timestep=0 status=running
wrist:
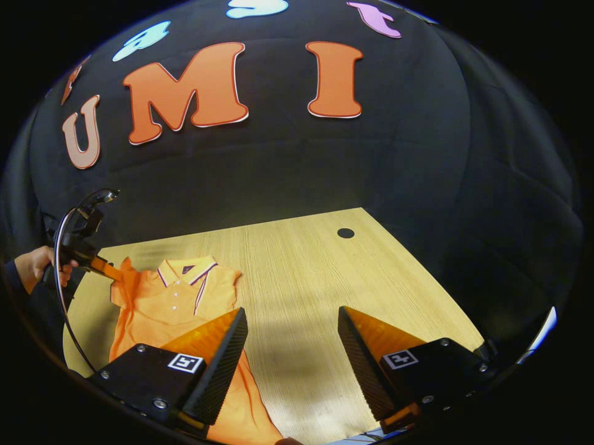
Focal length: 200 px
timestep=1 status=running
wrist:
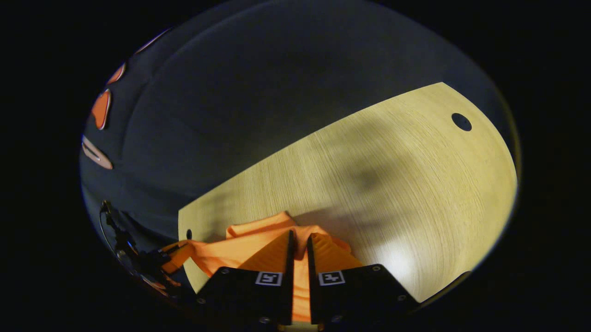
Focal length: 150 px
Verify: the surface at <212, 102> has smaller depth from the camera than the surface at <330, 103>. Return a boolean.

true

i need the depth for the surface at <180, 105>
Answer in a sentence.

Measured from the camera, the surface at <180, 105> is 0.149 meters away.

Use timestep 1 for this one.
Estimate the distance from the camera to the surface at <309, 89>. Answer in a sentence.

As far as I can tell, the surface at <309, 89> is 0.206 meters from the camera.

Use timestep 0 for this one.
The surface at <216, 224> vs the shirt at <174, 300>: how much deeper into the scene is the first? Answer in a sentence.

The extra depth of the surface at <216, 224> over the shirt at <174, 300> is 0.283 meters.

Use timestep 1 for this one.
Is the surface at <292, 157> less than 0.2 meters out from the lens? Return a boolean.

false

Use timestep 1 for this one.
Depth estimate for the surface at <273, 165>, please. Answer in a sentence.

The distance between the lens and the surface at <273, 165> is 0.319 meters.

